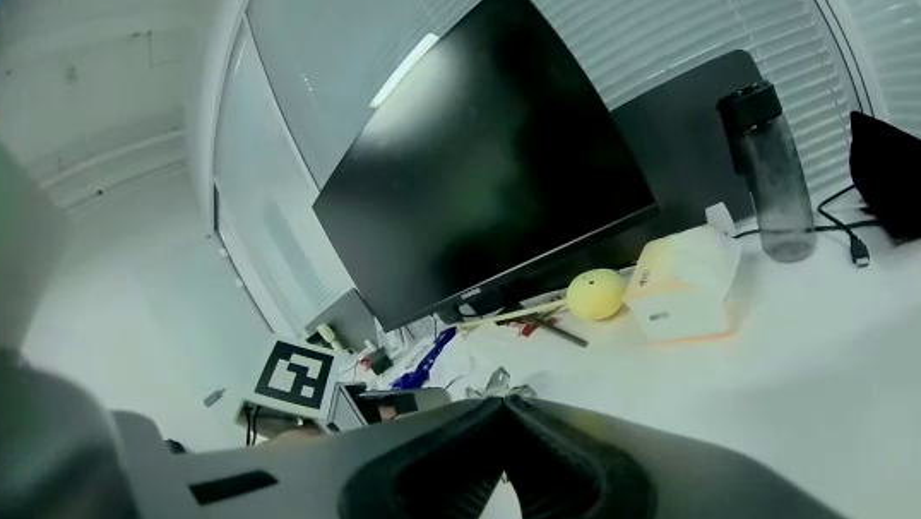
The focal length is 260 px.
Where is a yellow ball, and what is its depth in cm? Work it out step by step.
Position in the image: (596, 293)
Edge pixels: (595, 269), (595, 321)
Span in pixels = 321 - 269 = 52 px
True span: about 7.1 cm
Depth = focal length * true span / span in pixels = 260 * 7.1 / 52 = 35.5 cm
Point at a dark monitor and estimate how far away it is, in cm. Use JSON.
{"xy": [480, 161], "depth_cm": 33.6}
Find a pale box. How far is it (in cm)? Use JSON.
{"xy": [683, 286], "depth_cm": 20.3}
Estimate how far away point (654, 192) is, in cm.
34.9
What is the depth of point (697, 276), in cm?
19.7
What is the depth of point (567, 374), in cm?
29.6
